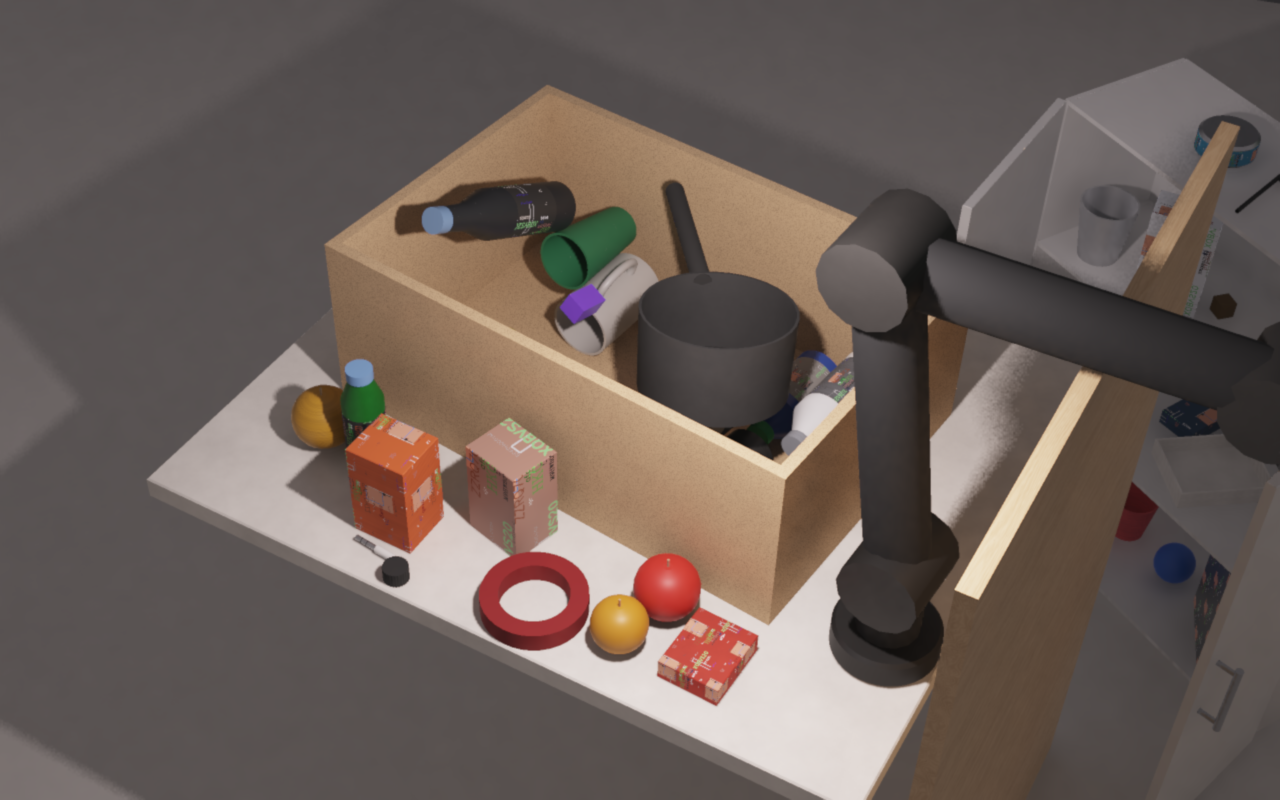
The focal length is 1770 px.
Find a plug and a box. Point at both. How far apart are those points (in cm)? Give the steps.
Plug: pixel (375, 547), depth: about 190.8 cm
Box: pixel (707, 656), depth: about 178.8 cm
Gap across the image: about 36.7 cm
Depth gap = 190.8 - 178.8 = 12.0 cm
Distance = sqrt(gap across the image^2 + depth gap^2) = sqrt(36.7^2 + 12.0^2) = 38.6 cm
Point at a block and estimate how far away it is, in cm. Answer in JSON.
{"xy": [582, 303], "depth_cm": 205.9}
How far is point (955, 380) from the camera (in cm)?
204.7
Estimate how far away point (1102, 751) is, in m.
2.670
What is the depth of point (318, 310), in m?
3.371
